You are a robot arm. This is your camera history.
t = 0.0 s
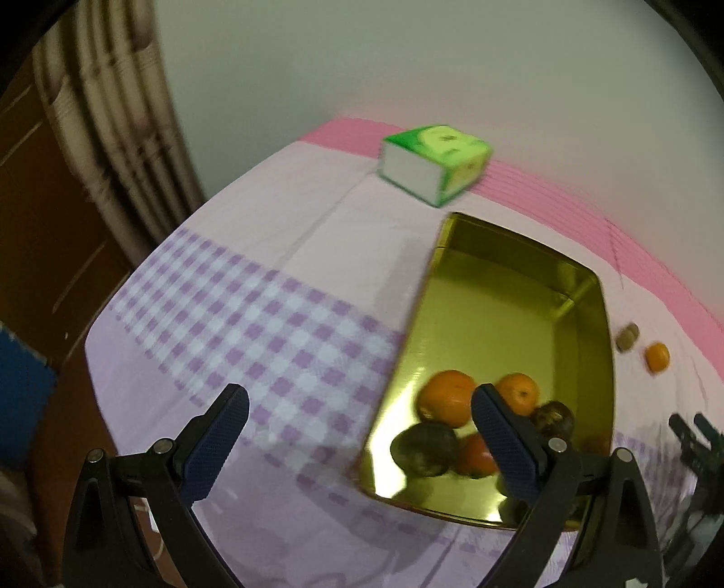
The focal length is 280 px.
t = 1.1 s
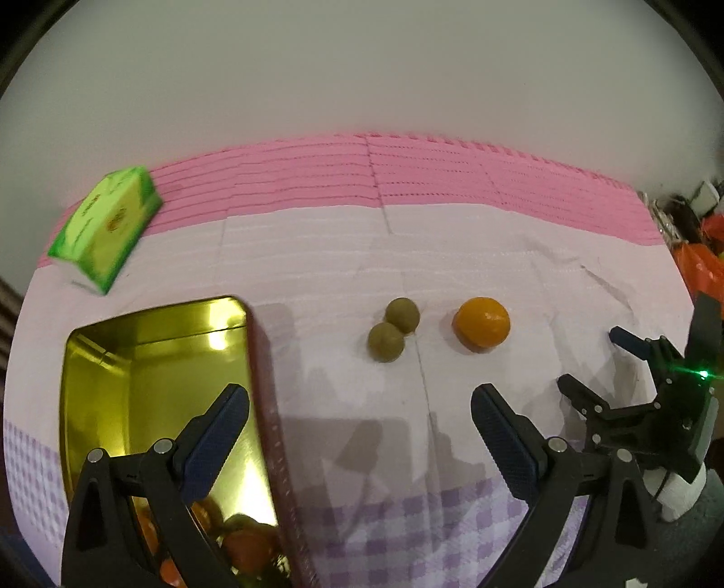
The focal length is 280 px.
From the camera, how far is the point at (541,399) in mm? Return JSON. {"result_mm": 176}
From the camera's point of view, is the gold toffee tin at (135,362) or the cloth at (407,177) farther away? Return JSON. {"result": "cloth"}
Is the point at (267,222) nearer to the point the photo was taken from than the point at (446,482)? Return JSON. {"result": false}
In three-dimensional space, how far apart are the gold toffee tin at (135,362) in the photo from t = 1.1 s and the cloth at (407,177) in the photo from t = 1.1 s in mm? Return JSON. {"result_mm": 317}
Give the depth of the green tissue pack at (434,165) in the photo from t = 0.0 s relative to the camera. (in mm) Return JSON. {"result_mm": 272}
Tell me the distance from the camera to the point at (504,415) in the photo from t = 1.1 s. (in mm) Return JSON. {"result_mm": 81}
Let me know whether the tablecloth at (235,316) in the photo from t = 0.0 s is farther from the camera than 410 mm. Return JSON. {"result": false}
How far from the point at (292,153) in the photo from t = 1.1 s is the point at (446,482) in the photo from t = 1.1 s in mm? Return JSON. {"result_mm": 358}
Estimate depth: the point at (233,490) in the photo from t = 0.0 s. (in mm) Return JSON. {"result_mm": 149}
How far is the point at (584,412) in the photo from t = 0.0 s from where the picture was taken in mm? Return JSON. {"result_mm": 167}
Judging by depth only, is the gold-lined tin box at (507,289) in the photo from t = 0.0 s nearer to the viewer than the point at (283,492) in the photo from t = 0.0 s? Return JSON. {"result": false}
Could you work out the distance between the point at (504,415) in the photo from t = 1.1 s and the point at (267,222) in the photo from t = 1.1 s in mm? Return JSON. {"result_mm": 238}
